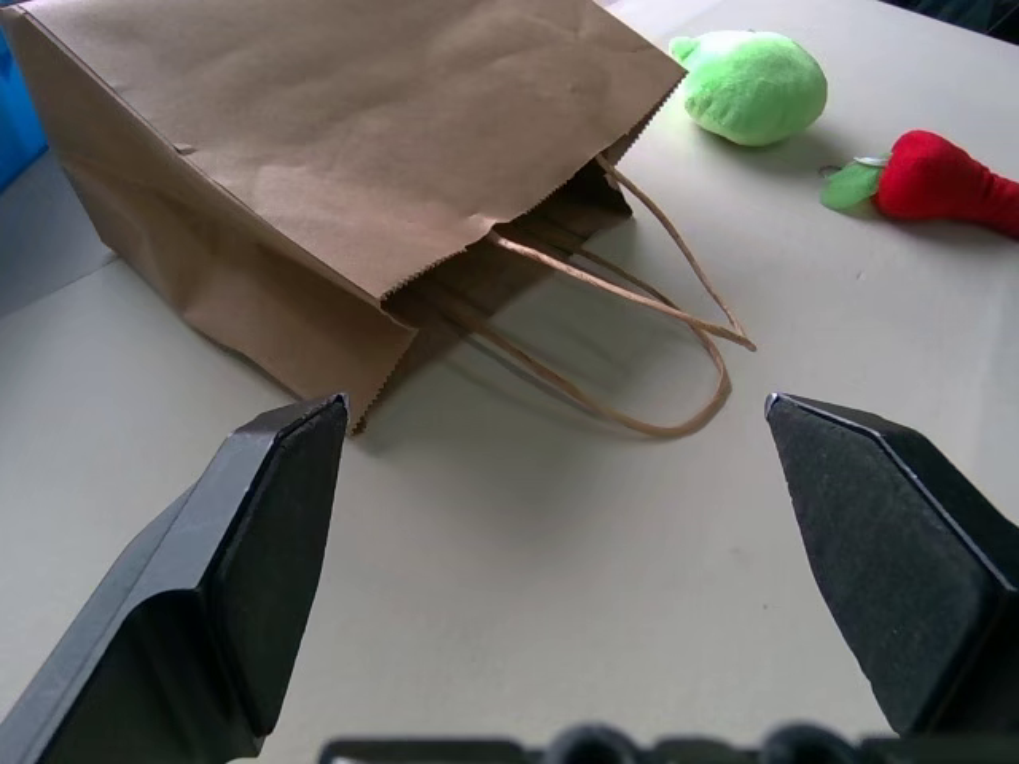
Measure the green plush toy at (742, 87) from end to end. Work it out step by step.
Real size ≈ 8.3 cm
Edge pixels: (685, 97), (821, 75)
Size in the image = sqrt((821 - 685)^2 + (97 - 75)^2) = 138 px
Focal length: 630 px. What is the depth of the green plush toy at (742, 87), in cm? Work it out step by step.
Depth = focal length * real size / size in the image = 630 * 8.3 / 138 = 37.9 cm
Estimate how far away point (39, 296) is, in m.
0.24
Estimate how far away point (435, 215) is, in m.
0.21
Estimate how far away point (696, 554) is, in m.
0.21
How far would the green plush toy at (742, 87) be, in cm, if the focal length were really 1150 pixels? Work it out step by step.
Depth = focal length * real size / size in the image = 1150 * 8.3 / 138 = 69.2 cm
